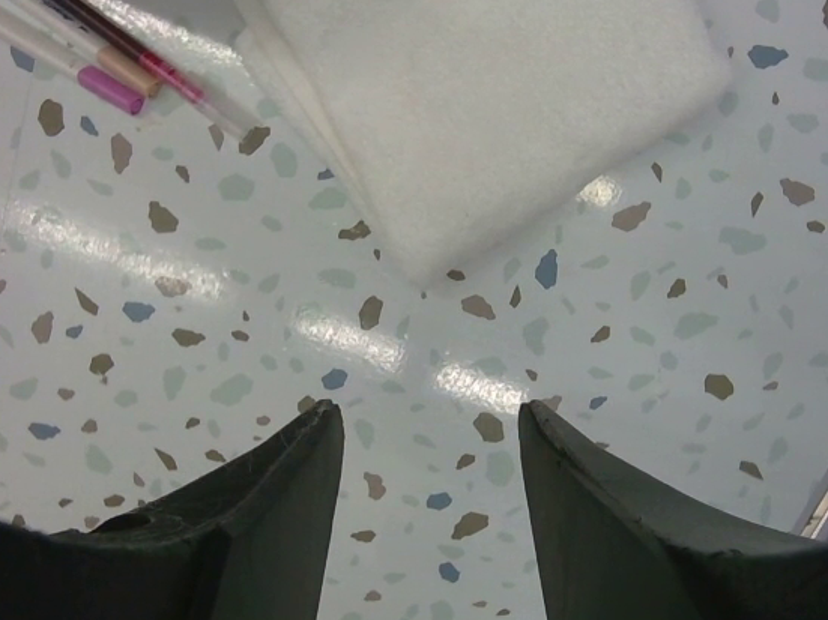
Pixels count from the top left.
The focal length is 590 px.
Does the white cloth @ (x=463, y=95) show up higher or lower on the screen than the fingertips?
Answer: higher
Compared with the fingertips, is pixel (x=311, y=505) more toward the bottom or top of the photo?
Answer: bottom
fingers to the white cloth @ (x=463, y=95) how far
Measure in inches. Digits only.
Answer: 7.4
